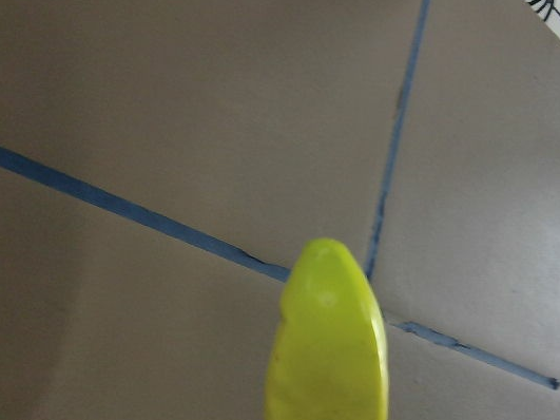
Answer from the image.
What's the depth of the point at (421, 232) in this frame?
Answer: 0.432 metres
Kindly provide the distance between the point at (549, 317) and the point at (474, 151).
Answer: 0.216 metres
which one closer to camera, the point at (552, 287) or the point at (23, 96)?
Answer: the point at (23, 96)
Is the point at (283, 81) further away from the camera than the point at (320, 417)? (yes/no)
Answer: yes
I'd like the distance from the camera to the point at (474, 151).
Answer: 0.482 metres
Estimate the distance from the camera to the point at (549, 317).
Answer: 0.540 metres
